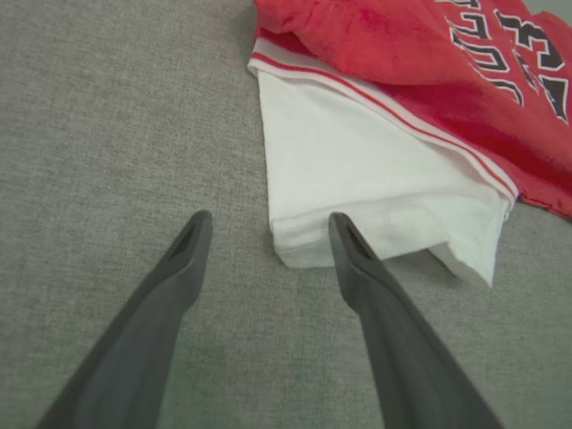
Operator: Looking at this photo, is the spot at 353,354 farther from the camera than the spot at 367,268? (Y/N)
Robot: Y.
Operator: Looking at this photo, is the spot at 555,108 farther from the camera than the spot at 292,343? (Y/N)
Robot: Y.
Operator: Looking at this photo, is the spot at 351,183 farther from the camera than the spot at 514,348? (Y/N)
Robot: N.
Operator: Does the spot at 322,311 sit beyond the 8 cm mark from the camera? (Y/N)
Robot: Y.
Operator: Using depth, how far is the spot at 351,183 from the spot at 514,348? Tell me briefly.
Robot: About 12.5 cm apart.
